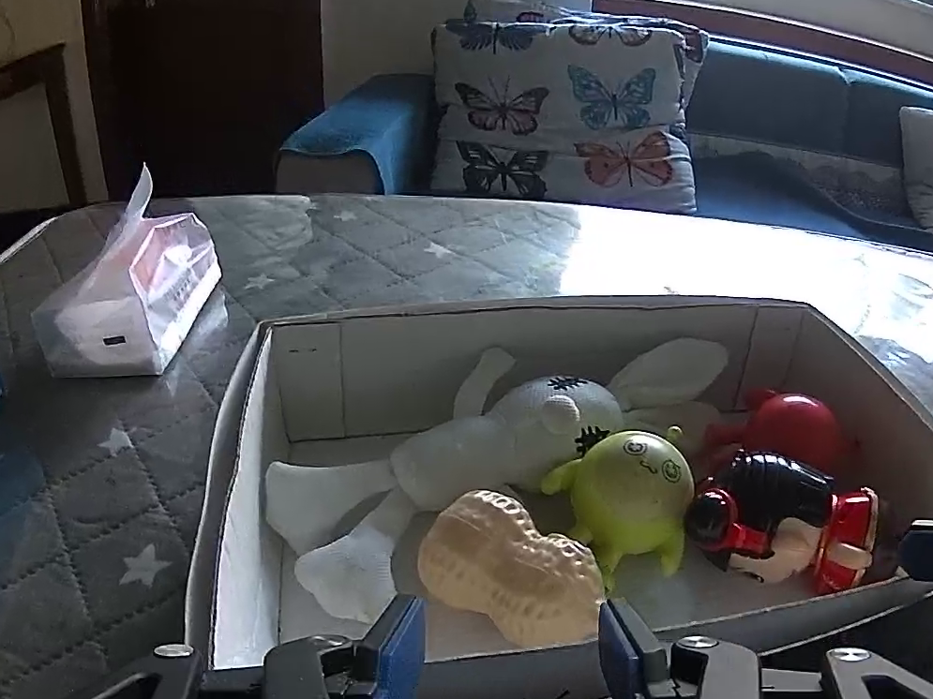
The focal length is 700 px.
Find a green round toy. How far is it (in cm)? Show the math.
Pixel: (626, 490)
Edges: (594, 444), (675, 572)
Span in pixels = √((675 - 594)² + (572 - 444)²) = 151 px
Real span ≈ 5.9 cm
Depth = focal length · real span / span in pixels = 700 · 5.9 / 151 = 27.4 cm
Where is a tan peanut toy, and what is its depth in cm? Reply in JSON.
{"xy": [509, 579], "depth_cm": 23.5}
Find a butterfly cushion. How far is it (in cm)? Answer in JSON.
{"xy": [565, 115], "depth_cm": 148.6}
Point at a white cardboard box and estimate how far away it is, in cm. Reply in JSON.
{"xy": [247, 462], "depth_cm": 23.7}
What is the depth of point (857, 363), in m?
0.310
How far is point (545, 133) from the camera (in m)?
1.498
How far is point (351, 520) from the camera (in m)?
0.275
